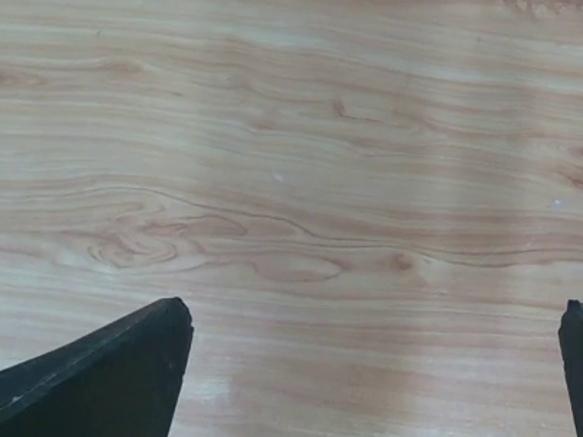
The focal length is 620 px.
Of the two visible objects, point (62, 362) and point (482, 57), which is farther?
point (482, 57)

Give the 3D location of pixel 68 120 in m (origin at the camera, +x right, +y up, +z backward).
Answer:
(-0.111, 0.050, -0.341)

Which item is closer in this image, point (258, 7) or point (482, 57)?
point (482, 57)

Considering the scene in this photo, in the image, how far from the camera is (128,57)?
335 millimetres

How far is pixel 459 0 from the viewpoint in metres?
0.303

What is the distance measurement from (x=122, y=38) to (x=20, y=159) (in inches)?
3.22

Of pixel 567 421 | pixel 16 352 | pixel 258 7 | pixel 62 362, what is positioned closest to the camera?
pixel 62 362

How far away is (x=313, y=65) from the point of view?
31.7cm

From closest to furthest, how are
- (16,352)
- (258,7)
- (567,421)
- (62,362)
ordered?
(62,362), (567,421), (258,7), (16,352)

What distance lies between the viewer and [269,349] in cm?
32.0

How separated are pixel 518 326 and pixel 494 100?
0.114 meters

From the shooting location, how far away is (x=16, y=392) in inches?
3.79

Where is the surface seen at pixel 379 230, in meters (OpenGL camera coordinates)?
(0.045, -0.006, -0.310)

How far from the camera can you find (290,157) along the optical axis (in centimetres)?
31.9

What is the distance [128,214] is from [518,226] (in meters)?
0.199

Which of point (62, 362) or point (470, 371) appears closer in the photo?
point (62, 362)

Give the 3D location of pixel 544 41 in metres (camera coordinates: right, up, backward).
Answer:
(0.125, 0.088, -0.294)

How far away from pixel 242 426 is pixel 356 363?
0.067 meters

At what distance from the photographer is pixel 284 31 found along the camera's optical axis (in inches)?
12.59

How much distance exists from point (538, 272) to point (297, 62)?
0.527 ft

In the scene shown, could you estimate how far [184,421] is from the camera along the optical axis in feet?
1.078

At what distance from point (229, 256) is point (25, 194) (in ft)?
0.365

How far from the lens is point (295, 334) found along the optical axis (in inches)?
12.51
